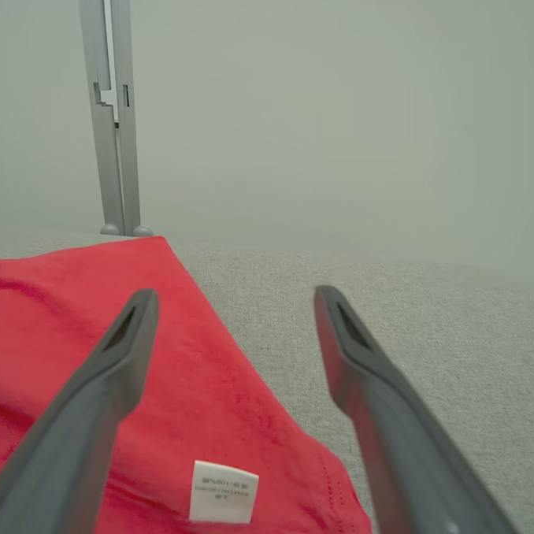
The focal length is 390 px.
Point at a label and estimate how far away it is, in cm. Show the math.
Position in the image: (223, 491)
Opposite edges: (192, 491), (255, 497)
Apparent size = sqrt((255 - 192)^2 + (497 - 491)^2) = 63 px
Physical size ≈ 2.6 cm
Depth = focal length * physical size / apparent size = 390 * 2.6 / 63 = 16.1 cm
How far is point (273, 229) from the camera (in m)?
0.78
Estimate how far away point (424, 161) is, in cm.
70.2
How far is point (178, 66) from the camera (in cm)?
64.5
